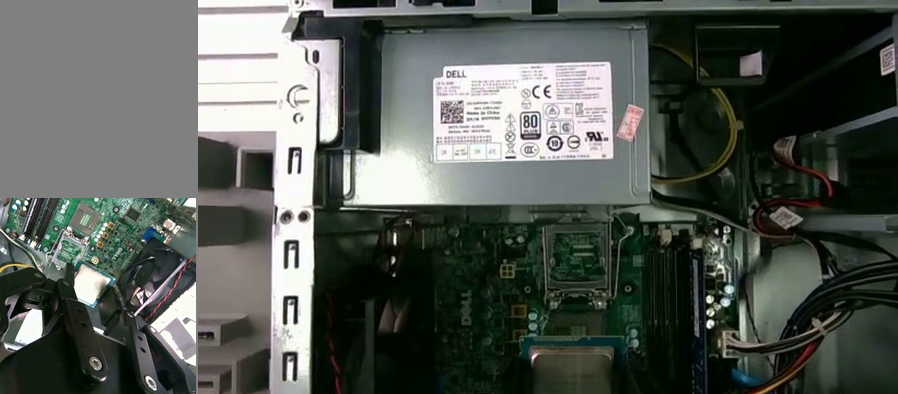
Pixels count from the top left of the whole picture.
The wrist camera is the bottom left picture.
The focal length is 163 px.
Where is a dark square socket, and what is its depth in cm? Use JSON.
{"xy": [85, 219], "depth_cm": 27.4}
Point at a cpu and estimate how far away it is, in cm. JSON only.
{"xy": [89, 283], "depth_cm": 14.8}
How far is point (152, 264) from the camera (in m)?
0.220
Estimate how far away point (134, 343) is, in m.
0.086
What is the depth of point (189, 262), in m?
0.178
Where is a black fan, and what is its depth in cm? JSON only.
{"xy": [153, 281], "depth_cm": 21.0}
